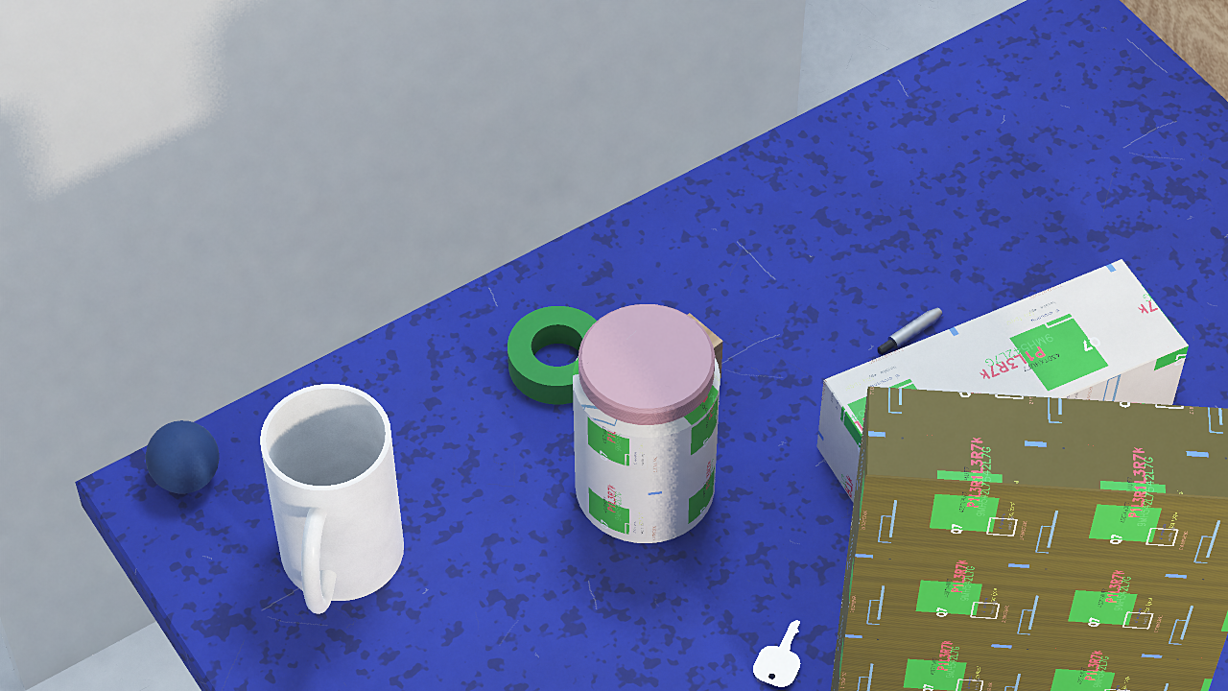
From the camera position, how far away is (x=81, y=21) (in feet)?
6.015

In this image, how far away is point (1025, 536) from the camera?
129.8 cm

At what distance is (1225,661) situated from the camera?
1543 millimetres

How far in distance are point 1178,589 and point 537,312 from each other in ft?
1.613

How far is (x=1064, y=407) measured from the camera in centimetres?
129.1

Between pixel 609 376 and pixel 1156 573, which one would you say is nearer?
pixel 1156 573

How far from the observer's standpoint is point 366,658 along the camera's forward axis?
1.546 metres

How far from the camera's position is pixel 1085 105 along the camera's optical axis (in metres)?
1.798

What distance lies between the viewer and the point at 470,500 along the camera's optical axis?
161.0 centimetres

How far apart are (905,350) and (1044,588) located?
0.285 m

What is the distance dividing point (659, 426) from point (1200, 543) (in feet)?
1.086

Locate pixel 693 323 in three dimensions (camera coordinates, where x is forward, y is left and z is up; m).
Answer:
(1.522, -0.044, 0.012)

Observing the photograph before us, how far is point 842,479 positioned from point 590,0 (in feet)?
2.124

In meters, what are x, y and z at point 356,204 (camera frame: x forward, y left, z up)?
(2.144, 0.202, 0.110)

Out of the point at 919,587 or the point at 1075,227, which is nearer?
the point at 919,587

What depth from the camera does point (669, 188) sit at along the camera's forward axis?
5.758 ft
